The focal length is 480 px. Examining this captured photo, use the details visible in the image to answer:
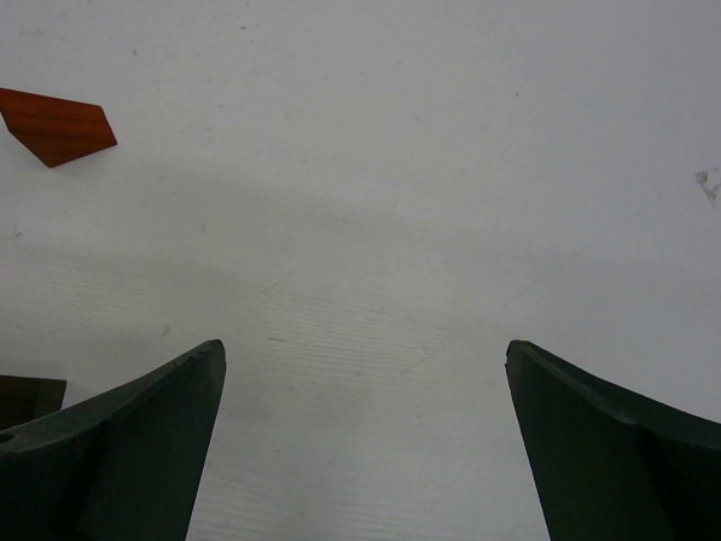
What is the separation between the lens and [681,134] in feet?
1.185

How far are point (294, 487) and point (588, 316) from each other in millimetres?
215

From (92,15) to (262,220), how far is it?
176 millimetres

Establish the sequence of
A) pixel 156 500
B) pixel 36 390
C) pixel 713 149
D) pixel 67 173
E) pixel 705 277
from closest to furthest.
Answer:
1. pixel 156 500
2. pixel 36 390
3. pixel 67 173
4. pixel 705 277
5. pixel 713 149

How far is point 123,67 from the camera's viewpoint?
0.308 m

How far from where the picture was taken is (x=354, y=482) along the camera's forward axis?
0.866 ft

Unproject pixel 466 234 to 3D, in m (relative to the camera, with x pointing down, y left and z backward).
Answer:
(-0.023, -0.070, -0.313)

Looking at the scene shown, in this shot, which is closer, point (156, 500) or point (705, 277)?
point (156, 500)

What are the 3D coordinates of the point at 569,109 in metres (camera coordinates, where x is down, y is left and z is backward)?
(-0.121, -0.156, -0.352)

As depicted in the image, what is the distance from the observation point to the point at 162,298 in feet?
0.900

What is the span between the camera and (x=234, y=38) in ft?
1.069

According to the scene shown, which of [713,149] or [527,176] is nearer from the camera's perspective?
[527,176]

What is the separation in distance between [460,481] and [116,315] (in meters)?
0.219

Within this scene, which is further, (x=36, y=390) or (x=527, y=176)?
(x=527, y=176)

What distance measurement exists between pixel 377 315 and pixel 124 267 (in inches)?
5.88

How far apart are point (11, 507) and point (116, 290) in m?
0.231

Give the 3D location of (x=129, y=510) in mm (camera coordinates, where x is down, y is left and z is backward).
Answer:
(46, 44, -90)

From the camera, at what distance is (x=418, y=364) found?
0.940 ft

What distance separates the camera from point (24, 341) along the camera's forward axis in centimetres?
25.5

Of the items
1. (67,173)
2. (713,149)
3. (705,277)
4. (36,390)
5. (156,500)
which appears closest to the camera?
(156,500)

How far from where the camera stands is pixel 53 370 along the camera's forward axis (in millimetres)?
255

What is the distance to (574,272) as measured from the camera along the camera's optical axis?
31.7 centimetres
